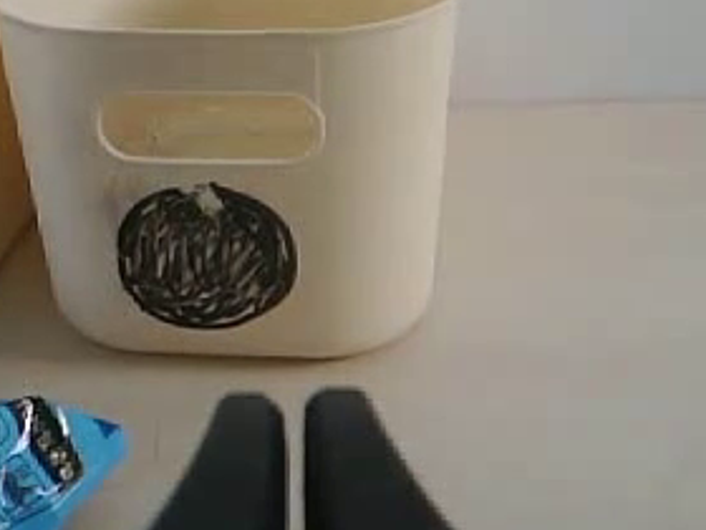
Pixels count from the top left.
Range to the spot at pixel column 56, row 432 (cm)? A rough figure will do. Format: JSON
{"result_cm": 39}

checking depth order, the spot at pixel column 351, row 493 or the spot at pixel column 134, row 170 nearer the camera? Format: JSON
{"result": "spot at pixel column 351, row 493"}

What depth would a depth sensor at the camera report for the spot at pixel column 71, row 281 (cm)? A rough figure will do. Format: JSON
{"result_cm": 48}

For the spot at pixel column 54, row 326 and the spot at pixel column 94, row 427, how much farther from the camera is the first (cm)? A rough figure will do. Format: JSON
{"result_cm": 12}

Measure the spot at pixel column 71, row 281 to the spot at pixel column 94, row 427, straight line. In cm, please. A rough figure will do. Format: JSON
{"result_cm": 10}

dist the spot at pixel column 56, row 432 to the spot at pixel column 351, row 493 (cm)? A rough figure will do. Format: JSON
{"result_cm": 31}

